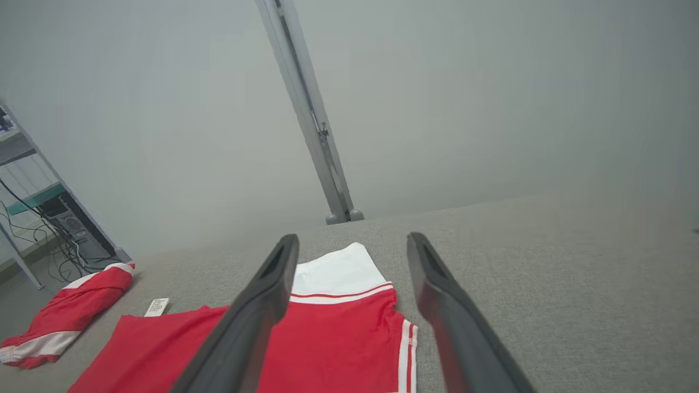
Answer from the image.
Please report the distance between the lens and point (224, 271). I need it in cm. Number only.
44.7
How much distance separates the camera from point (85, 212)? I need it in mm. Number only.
989
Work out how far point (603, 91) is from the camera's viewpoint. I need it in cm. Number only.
51.8
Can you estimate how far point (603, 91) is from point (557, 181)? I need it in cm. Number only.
20.3
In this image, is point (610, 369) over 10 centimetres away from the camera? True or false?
True
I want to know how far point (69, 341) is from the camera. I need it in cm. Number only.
38.2
